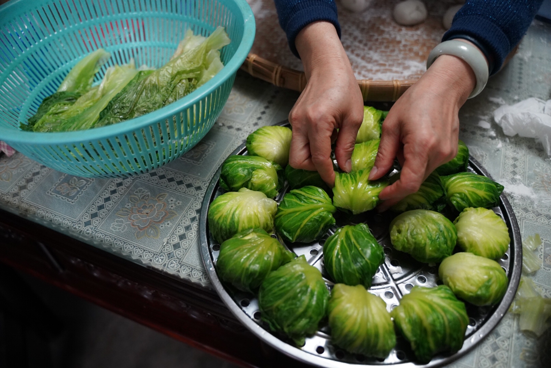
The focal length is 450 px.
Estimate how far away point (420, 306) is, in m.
0.385
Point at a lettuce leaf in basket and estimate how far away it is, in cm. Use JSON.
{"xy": [169, 79], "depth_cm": 52.7}
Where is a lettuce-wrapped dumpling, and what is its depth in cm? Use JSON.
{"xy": [294, 300], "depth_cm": 38.3}
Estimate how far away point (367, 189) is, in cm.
43.6
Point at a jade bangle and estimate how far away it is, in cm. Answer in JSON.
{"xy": [466, 56], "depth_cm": 44.3}
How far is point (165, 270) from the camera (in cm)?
47.3
